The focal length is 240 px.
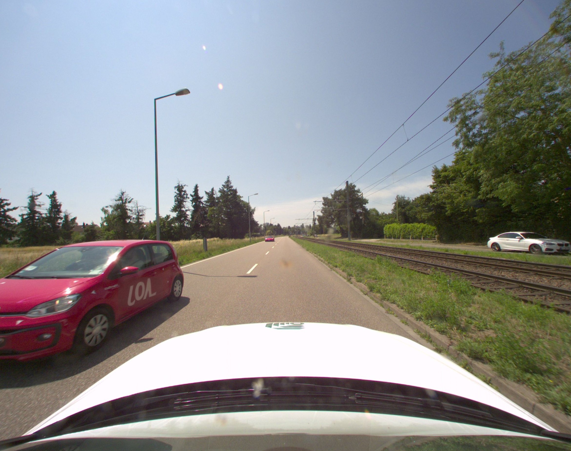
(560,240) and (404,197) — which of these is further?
(404,197)

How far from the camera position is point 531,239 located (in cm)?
1527

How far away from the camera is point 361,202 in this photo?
57.8 metres

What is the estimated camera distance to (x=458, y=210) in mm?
23757

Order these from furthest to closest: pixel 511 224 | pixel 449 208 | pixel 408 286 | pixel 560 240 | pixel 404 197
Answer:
pixel 404 197 → pixel 449 208 → pixel 511 224 → pixel 560 240 → pixel 408 286

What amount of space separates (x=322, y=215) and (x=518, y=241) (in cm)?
6239

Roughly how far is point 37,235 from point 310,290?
11022 centimetres

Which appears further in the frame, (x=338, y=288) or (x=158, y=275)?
(x=338, y=288)

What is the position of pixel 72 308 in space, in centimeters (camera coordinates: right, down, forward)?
(-314, 121, 340)

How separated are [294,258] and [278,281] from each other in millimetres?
7266

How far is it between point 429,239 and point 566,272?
26490mm

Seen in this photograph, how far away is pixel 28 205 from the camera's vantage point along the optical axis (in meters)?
78.6

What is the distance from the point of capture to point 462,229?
25947mm

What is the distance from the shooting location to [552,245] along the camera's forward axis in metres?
14.3

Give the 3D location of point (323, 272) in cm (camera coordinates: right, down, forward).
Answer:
(150, 184, 930)

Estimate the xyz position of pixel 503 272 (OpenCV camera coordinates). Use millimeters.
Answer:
(7623, 1640, 8406)

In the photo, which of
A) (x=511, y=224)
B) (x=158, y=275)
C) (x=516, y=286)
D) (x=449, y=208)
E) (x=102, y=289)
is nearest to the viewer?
(x=102, y=289)

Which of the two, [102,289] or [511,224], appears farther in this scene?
[511,224]

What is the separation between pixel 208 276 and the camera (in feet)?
28.7

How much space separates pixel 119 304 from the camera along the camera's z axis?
3.60m

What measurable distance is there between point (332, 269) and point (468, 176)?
19635 millimetres

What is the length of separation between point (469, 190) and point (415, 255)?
14.7m

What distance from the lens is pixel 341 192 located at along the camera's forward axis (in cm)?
6142
